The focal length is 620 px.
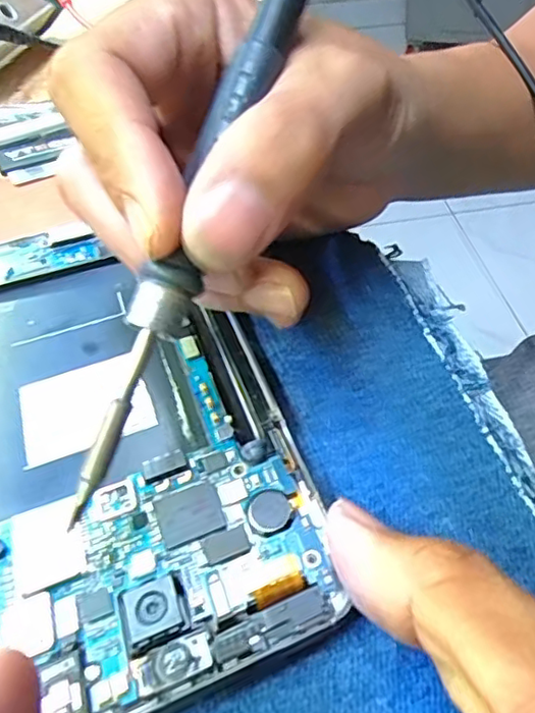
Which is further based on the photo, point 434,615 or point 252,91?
point 252,91

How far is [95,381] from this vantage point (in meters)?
0.172

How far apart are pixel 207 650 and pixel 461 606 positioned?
49 mm

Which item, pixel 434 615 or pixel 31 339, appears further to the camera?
pixel 31 339

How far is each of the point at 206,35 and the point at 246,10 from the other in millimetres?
13

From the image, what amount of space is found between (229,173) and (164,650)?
0.090 metres

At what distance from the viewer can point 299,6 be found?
0.466ft

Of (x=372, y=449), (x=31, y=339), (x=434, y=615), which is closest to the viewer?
(x=434, y=615)

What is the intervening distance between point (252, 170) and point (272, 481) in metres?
0.070

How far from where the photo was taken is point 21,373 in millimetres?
176

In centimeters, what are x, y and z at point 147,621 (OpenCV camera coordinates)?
(-2.2, 4.8, 12.6)

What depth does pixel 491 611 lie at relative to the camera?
0.101 meters

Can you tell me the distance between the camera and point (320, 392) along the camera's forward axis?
0.551ft

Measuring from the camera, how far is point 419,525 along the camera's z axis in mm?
142

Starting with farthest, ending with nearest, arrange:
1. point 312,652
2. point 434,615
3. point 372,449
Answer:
1. point 372,449
2. point 312,652
3. point 434,615

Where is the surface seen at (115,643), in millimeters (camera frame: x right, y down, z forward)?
(-28, 52, 127)

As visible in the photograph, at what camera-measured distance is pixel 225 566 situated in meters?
0.133

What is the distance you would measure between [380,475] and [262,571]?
0.119 ft

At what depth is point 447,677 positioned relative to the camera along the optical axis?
0.104 metres

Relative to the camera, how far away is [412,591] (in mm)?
108

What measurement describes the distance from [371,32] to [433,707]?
245.7 centimetres

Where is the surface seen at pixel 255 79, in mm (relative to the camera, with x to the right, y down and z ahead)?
(-3, -63, 134)

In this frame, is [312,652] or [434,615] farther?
[312,652]
